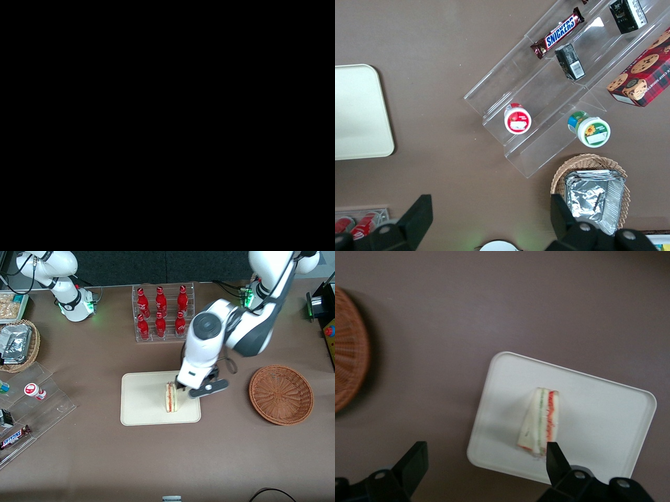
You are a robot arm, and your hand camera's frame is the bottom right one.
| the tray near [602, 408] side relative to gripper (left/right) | right |
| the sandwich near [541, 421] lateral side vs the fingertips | right |
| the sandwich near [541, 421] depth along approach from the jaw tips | 10.0 in |
